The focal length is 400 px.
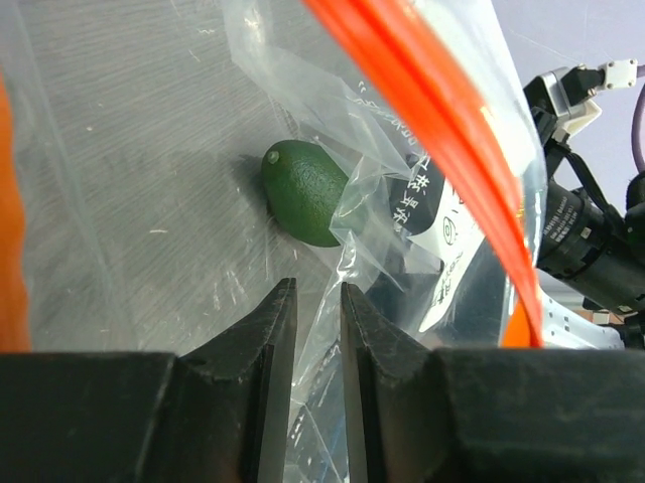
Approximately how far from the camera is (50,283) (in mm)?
138

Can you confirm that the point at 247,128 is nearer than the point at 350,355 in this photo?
No

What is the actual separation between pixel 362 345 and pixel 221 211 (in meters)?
0.15

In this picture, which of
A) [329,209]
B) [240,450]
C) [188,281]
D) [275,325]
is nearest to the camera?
[240,450]

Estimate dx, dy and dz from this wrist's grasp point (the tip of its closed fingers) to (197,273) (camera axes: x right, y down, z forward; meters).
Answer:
(-0.062, -0.002, 0.053)

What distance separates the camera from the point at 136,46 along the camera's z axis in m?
0.17

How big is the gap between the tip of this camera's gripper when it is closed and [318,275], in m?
0.18

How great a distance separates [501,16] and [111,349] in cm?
57.7

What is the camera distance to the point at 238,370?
2.62 inches

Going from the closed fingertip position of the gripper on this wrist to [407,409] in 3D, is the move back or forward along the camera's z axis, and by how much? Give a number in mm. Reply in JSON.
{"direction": "back", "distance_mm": 101}

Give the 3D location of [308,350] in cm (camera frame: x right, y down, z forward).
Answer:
(-1.1, 8.3, 30.4)

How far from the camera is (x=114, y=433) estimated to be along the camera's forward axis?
31mm

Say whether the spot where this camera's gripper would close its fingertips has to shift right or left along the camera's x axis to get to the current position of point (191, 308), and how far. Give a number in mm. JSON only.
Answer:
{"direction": "left", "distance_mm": 63}

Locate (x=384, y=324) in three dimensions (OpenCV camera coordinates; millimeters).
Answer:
(16, 21, 100)

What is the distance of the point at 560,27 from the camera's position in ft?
1.61

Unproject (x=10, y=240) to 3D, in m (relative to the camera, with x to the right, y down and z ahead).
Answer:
(-0.101, -0.001, 0.127)

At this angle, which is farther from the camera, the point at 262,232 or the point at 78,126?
the point at 262,232

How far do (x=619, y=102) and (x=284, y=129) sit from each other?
48.6 cm

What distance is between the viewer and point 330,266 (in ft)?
1.11

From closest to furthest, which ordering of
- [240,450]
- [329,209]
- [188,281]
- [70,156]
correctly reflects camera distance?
[240,450] < [70,156] < [188,281] < [329,209]

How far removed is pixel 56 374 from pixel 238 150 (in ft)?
0.70

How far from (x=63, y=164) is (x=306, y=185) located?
0.12 metres

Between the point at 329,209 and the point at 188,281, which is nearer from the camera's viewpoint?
the point at 188,281

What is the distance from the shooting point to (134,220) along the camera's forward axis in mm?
170

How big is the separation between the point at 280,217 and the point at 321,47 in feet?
0.57

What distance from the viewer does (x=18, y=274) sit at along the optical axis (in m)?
0.13

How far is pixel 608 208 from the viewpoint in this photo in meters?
0.26
